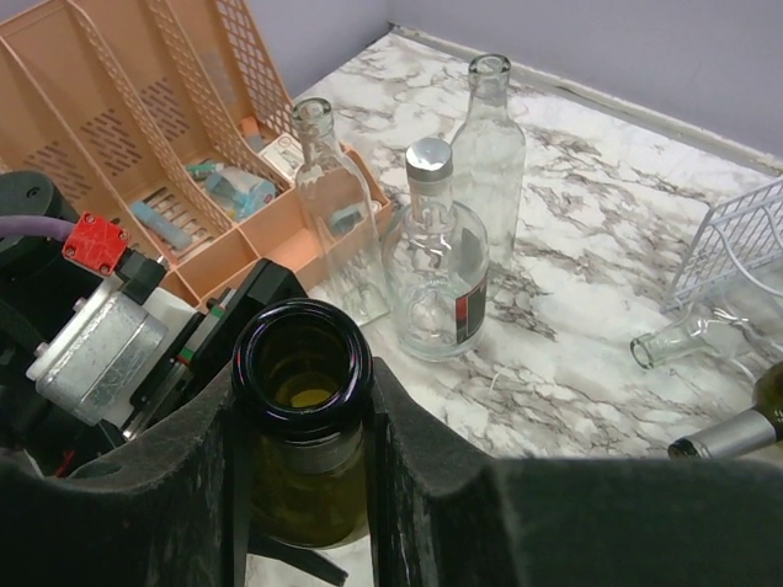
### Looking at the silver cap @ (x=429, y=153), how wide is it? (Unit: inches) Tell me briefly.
Somewhere near 1.2 in.

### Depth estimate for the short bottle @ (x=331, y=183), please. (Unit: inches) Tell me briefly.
Looks like 16.7 in.

